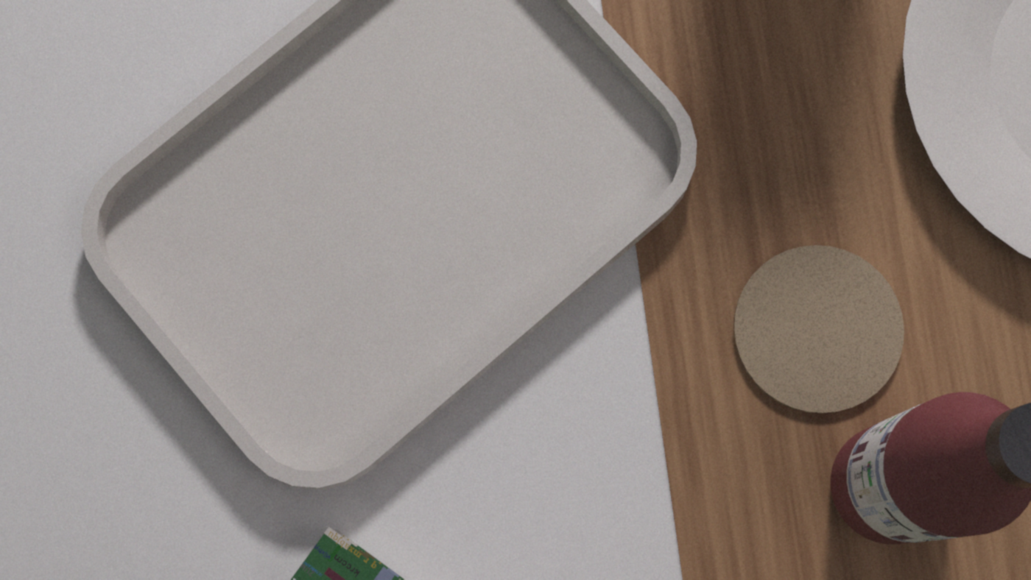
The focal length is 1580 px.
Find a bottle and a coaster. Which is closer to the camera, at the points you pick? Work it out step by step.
Bottle: pixel (937, 471), depth ≈ 63.4 cm
Coaster: pixel (818, 329), depth ≈ 80.7 cm
Comparison: 63.4 < 80.7
Answer: bottle
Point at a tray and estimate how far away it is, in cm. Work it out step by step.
Position in the image: (383, 214)
Edges: (177, 373), (597, 12)
Span in pixels = √((597 − 177)² + (373 − 12)²) = 554 px
Physical span ≈ 28.3 cm
Depth = focal length × physical span / span in pixels = 1580 × 28.3 / 554 = 80.7 cm
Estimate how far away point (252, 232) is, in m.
0.82
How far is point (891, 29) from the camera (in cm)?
84.1
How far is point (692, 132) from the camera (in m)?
0.81
